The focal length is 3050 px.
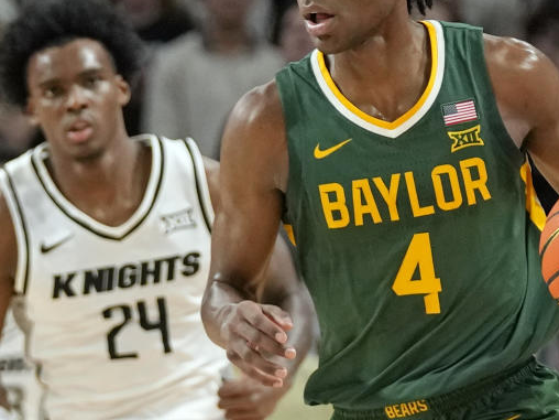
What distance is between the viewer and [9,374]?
426 inches

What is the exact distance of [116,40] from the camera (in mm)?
9880

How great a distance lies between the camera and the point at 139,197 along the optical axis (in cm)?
932

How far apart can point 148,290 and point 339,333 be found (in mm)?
1727

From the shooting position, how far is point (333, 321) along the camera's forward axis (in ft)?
24.5

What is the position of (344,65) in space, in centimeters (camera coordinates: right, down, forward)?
(16, -35, 747)

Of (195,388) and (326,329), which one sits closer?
(326,329)

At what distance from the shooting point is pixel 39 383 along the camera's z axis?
9.37 metres

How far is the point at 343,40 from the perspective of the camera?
721 centimetres

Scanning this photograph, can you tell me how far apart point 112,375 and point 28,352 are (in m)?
0.36

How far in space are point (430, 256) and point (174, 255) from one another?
6.66 feet

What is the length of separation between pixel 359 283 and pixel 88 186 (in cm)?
214

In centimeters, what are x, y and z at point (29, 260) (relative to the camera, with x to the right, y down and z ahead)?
(-74, 15, 909)

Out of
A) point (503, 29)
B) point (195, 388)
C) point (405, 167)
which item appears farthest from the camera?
point (503, 29)

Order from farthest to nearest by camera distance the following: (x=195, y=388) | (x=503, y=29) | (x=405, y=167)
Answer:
(x=503, y=29) → (x=195, y=388) → (x=405, y=167)

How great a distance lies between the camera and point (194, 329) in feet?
30.1

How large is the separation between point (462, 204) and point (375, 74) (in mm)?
420

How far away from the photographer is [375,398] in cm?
735

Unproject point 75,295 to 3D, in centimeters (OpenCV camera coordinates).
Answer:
(-61, 25, 908)

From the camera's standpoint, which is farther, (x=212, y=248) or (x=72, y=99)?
(x=72, y=99)

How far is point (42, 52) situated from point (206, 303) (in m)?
2.48

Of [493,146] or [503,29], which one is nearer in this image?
[493,146]

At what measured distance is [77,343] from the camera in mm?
9133
